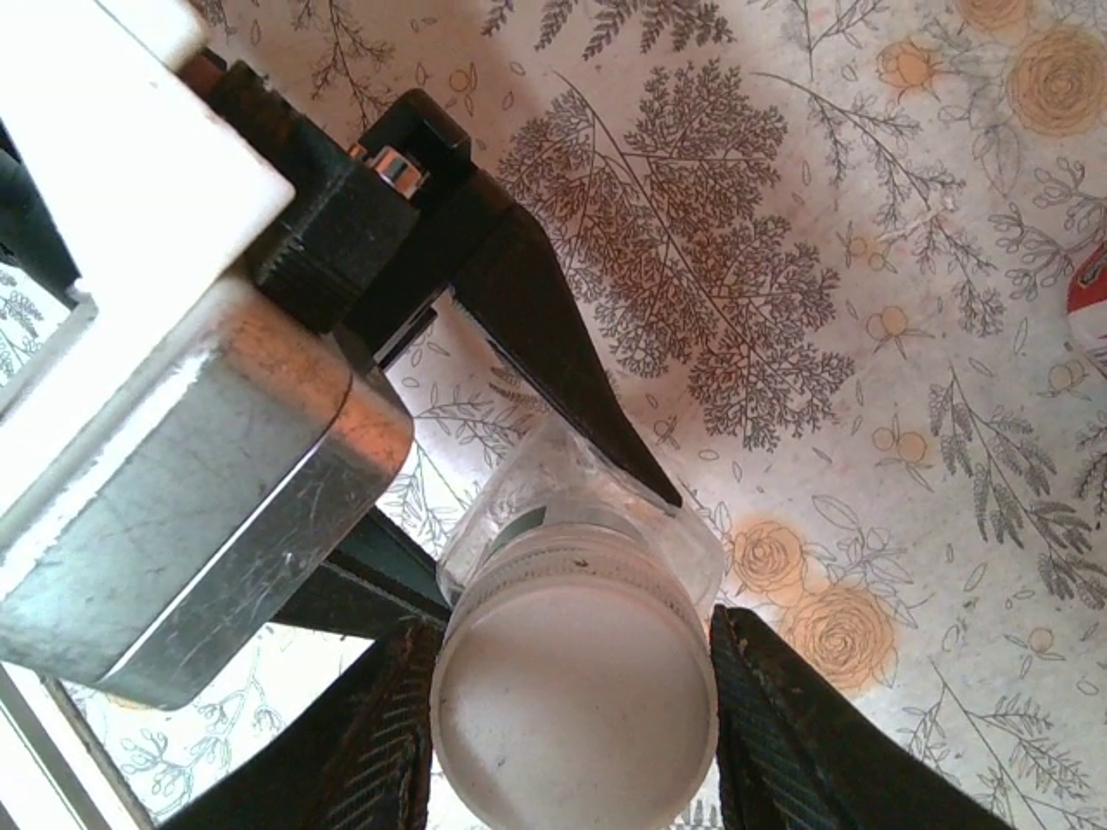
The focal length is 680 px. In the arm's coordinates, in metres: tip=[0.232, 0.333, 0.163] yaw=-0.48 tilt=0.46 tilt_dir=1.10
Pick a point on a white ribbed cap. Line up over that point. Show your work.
White ribbed cap: pixel (571, 701)
Where the gripper would land: (570, 646)
Gap right in the image ≈ 0.000 m
Gap up in the image ≈ -0.004 m
Image right, in the arm's axes = (cos(yaw), sin(yaw)) = (cos(-0.48), sin(-0.48)) = (0.887, -0.462)
Image up, in the arm's axes = (-sin(yaw), cos(yaw)) = (0.462, 0.887)
Move = gap right · image right + gap up · image up = 0.000 · (0.887, -0.462) + (-0.004) · (0.462, 0.887) = (-0.002, -0.004) m
Goal = tip + move = (0.232, 0.333) + (-0.002, -0.004) = (0.230, 0.329) m
Distance to move = √((-0.002)² + (-0.004)²) = 0.004 m
Lined up before moving (within 0.02 m)? 0.004 < 0.02, so yes
